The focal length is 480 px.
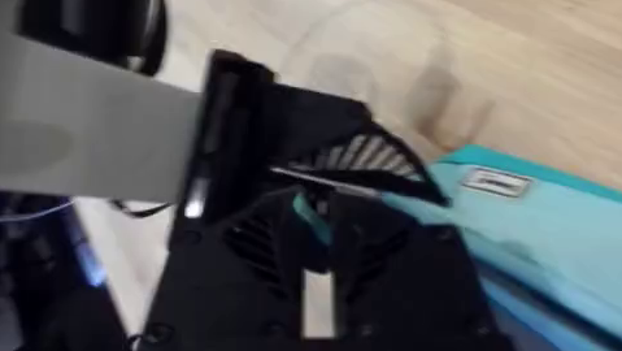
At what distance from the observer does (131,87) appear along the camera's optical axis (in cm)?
20.5

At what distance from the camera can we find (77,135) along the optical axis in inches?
7.65

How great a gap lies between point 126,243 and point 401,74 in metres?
0.38

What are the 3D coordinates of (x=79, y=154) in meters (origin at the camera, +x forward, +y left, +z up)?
(0.196, 0.095, 0.009)

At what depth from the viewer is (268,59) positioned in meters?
0.47

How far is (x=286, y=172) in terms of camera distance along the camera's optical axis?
0.23 m

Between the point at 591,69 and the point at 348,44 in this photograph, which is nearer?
the point at 591,69

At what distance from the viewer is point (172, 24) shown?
0.61m

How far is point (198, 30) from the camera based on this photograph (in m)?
0.57

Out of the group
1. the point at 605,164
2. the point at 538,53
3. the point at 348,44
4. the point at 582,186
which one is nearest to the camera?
the point at 582,186

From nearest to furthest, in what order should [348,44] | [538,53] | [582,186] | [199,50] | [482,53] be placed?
[582,186] < [538,53] < [482,53] < [348,44] < [199,50]

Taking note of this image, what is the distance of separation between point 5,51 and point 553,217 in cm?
23.7

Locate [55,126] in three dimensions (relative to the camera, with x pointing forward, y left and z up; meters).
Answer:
(0.189, 0.102, 0.019)

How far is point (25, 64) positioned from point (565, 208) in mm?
238

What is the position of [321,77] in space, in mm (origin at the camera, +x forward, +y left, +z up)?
(422, -9, 88)

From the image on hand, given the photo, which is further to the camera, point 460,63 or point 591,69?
point 460,63

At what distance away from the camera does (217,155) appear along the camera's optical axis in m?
0.23

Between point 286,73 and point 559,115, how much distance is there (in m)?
0.25

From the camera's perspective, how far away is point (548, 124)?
0.954 ft

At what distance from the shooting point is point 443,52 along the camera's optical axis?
1.143 feet

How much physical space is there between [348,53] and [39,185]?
281mm

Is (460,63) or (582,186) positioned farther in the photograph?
(460,63)

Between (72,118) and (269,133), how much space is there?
0.09m
